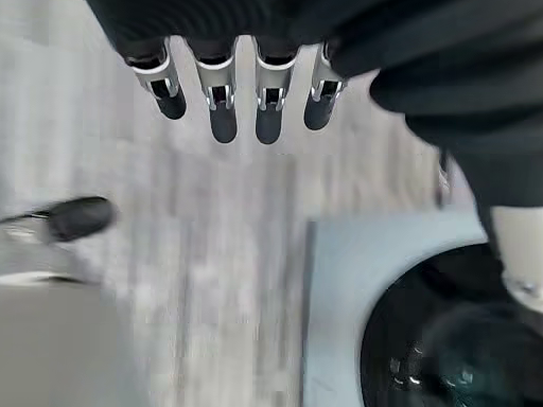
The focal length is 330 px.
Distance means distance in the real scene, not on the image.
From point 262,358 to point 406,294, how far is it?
345mm

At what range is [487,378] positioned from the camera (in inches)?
18.39

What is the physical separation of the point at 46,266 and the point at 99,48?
0.481m

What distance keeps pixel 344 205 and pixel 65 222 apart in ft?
2.006

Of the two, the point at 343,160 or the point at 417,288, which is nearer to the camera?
the point at 417,288

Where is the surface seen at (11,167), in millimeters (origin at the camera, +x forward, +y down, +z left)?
(476, -52, 382)

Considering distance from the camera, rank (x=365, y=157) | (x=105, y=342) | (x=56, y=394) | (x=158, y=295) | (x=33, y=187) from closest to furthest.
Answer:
1. (x=56, y=394)
2. (x=105, y=342)
3. (x=33, y=187)
4. (x=158, y=295)
5. (x=365, y=157)

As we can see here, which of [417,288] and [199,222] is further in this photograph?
[199,222]

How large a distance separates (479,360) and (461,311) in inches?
3.26

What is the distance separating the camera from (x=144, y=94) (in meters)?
0.589

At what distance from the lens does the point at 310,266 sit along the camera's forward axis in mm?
750

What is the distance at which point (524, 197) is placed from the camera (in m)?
0.069

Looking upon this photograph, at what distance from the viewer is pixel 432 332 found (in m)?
0.497

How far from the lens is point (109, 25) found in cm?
7.6

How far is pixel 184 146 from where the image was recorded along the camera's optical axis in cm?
62.5

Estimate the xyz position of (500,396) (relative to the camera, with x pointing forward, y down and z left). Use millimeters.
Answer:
(452, 268, -316)

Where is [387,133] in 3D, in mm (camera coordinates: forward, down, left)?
(951, -196, -323)

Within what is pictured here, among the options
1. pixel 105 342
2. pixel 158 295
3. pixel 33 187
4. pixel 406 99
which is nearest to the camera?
pixel 406 99

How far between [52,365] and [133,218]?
45.6cm

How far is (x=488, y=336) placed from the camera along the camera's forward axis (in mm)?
456

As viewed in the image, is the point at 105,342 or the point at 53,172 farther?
the point at 53,172

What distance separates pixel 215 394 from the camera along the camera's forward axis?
0.630 metres

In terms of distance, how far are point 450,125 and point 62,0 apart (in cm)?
66.3
